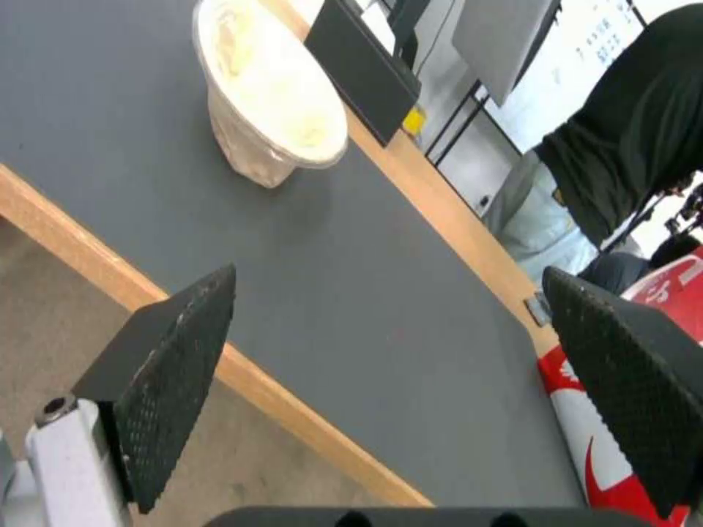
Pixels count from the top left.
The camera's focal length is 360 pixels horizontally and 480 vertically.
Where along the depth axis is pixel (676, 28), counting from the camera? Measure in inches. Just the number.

38.2

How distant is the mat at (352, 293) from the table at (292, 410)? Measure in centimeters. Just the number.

12.6

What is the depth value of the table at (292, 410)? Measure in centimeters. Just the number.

23.4

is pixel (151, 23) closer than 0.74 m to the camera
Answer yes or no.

Yes.

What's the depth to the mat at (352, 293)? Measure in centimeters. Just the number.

34.2

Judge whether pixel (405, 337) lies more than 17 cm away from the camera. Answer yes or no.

Yes.

